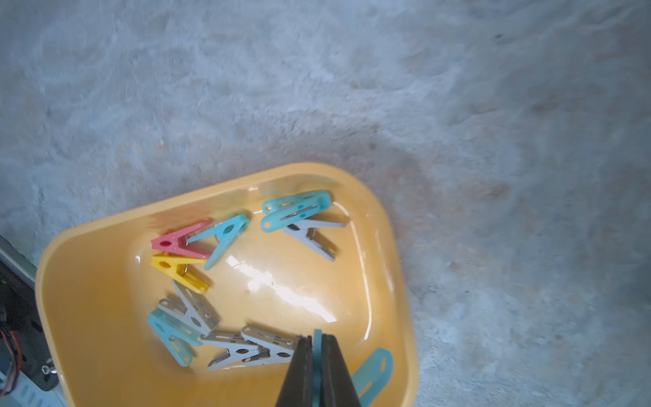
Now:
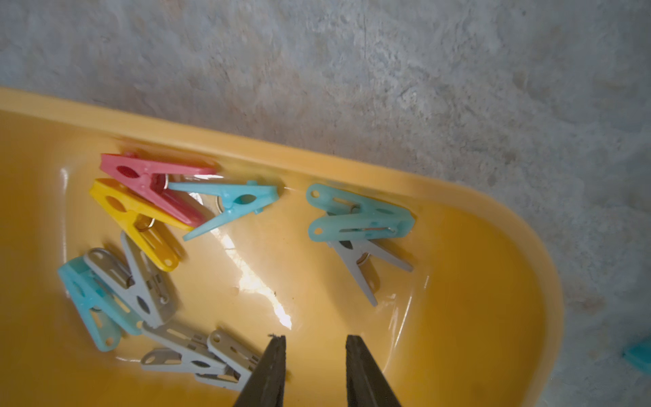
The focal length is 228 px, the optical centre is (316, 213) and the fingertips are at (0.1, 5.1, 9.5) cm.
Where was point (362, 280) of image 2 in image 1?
[316, 247]
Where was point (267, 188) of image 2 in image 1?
[238, 216]
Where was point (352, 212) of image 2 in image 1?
[288, 206]
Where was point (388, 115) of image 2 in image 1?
[290, 143]
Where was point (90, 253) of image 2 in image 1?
[160, 302]
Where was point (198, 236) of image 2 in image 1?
[214, 265]
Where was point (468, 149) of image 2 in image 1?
[346, 136]
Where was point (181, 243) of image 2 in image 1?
[206, 274]
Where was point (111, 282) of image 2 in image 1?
[175, 314]
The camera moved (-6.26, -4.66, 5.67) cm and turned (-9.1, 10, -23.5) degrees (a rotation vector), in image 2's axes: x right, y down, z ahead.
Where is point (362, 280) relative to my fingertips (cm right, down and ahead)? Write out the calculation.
Same point in image 1: (316, 247)
Lens distortion: small
Without the rotation = (316, 247) rotated by (9.1, -10, 23.5) degrees = (271, 201)
Parallax in x = 271 - 362 = -91 px
Pixels from centre = 271 - 316 = -45 px
Depth = (focal length × move right - pixels from centre × move ahead) / parallax = (228 × (-6.26) - (-45) × 5.67) / (-91) = (-1427.28 - (-255.15)) / (-91) = -1172.13 / (-91) = 12.9 cm
Right of the camera ≈ 2.6 cm
Down from the camera ≈ 3.6 cm
From the fingertips = (right, down, depth) - fingertips = (2.6, 3.6, 12.9) - (0.1, 5.1, 9.5) = (2.5, -1.5, 3.4) cm
Between the fingers? no
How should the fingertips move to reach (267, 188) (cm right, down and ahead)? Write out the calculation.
Same point in image 1: (238, 216)
Lens distortion: small
Without the rotation = (238, 216) rotated by (9.1, -10, 23.5) degrees = (203, 136)
Parallax in x = 203 - 267 = -64 px
Pixels from centre = 203 - 316 = -113 px
Depth = (focal length × move right - pixels from centre × move ahead) / parallax = (228 × (-6.26) - (-113) × 5.67) / (-64) = (-1427.28 - (-640.71)) / (-64) = -786.57 / (-64) = 12.3 cm
Right of the camera = (x - centre x) × depth / focal length = (267 - 316) × 12.3 / 228 = -2.6 cm
Down from the camera = (y - centre y) × depth / focal length = (188 - 213) × 12.3 / 228 = -1.3 cm
From the fingertips = (right, down, depth) - fingertips = (-2.6, -1.3, 12.3) - (0.1, 5.1, 9.5) = (-2.7, -6.4, 2.8) cm
Between the fingers? no
